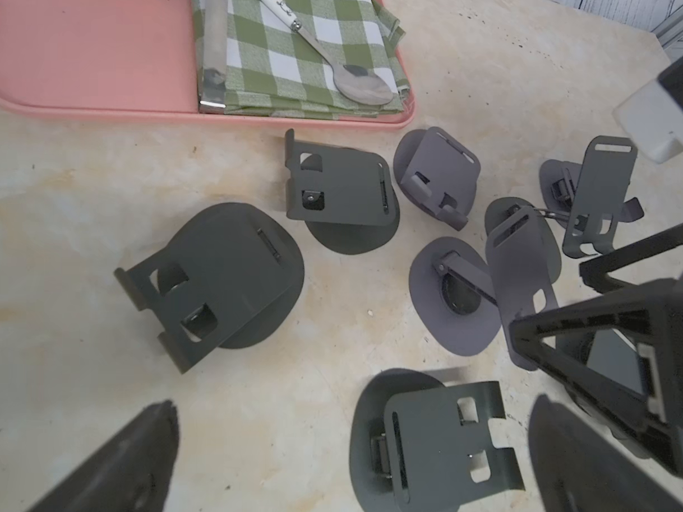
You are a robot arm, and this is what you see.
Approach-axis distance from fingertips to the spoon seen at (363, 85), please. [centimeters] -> 25.2 centimeters
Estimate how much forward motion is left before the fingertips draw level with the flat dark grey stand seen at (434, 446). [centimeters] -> 7.2 centimeters
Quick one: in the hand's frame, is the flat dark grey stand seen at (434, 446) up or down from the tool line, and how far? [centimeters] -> 12.8 centimeters down
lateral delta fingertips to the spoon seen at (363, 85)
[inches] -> 0.6 inches right
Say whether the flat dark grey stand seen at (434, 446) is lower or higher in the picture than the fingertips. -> lower
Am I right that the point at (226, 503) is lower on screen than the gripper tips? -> yes
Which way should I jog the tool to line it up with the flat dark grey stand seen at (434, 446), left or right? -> right
